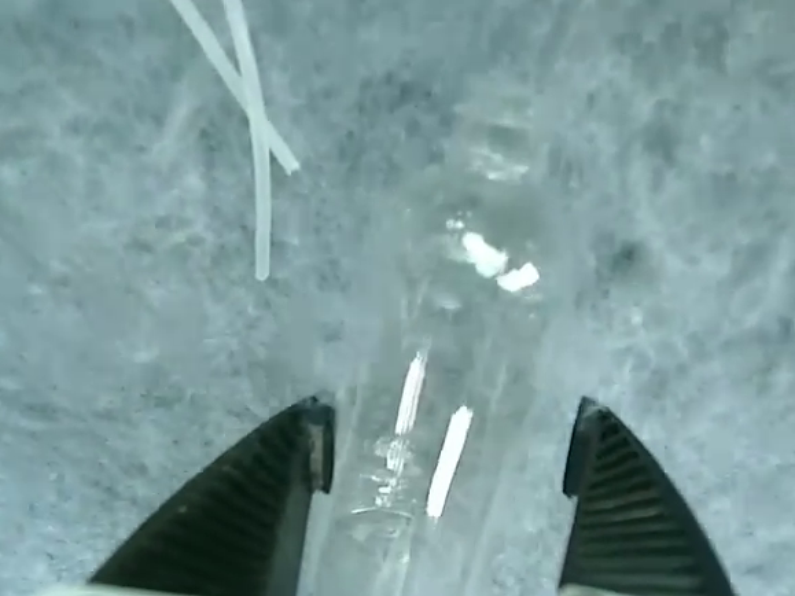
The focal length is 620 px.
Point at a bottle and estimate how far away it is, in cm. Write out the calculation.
Pixel: (435, 405)
Opposite edges: (376, 344), (531, 386)
Span in the image = sqrt((531 - 376)^2 + (386 - 344)^2) = 161 px
Actual span: about 4.0 cm
Depth = focal length * actual span / span in the image = 620 * 4.0 / 161 = 15.4 cm
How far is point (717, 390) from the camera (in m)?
0.15
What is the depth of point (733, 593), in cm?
7.7
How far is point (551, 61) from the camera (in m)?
0.12
